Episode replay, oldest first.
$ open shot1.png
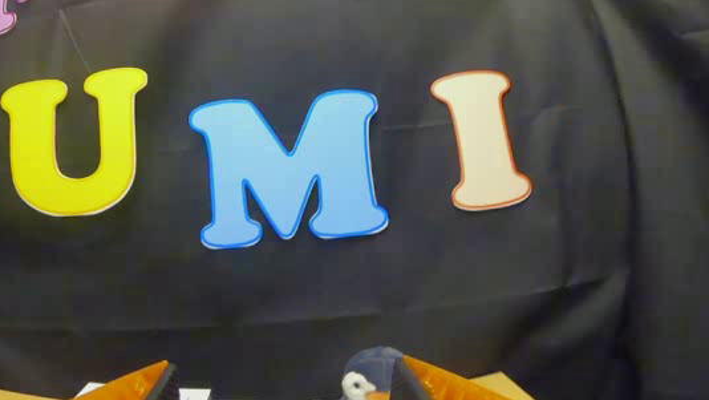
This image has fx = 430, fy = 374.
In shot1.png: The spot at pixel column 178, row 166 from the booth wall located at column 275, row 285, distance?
It comes to 12.2 inches.
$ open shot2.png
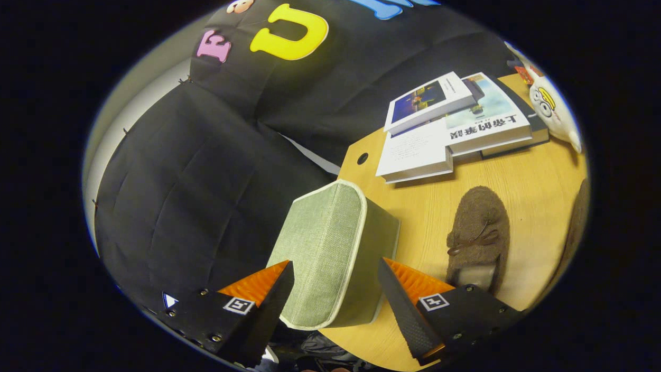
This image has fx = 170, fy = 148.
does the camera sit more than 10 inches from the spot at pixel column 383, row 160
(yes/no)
yes
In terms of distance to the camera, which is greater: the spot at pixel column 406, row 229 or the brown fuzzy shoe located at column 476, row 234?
The spot at pixel column 406, row 229, it's more distant.
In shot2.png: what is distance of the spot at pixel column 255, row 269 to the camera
The depth is 30.6 inches.
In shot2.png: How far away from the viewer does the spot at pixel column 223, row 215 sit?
Somewhere near 30.2 inches.
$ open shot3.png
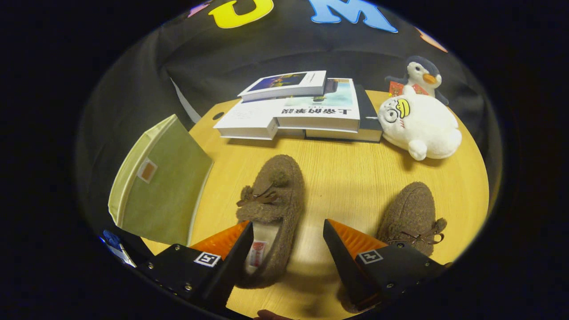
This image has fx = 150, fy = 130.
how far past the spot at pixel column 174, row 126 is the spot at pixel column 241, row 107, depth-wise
5.3 inches more distance.
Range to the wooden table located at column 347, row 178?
About 9.4 inches.
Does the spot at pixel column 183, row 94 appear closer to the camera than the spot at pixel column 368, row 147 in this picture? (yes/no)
no
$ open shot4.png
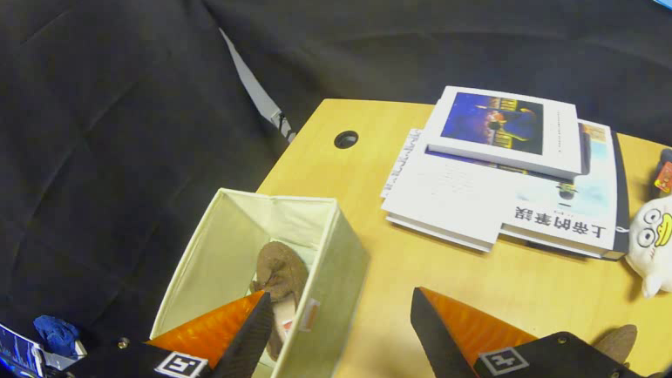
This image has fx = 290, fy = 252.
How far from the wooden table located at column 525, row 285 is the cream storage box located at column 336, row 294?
Roughly 10.4 inches in a straight line.
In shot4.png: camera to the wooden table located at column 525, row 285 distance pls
The depth is 12.4 inches.
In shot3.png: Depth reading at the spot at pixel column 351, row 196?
Depth: 8.4 inches.
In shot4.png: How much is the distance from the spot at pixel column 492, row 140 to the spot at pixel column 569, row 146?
roughly 4.9 inches
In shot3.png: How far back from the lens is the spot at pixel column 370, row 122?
The depth is 9.8 inches.
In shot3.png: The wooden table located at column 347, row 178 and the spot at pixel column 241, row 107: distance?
My estimate is 13.0 inches.
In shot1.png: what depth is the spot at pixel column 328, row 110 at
It's 31.5 inches away.
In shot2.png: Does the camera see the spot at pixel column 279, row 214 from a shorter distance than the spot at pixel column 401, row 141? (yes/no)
no
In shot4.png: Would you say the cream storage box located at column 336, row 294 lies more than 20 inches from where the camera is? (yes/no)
no
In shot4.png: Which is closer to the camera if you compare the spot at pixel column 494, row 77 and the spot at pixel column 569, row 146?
That would be the spot at pixel column 569, row 146.
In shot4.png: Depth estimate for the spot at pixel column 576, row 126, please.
12.5 inches.
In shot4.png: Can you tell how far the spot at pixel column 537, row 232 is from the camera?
11.4 inches or so.
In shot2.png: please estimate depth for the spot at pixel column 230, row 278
Roughly 26.6 inches from the viewpoint.
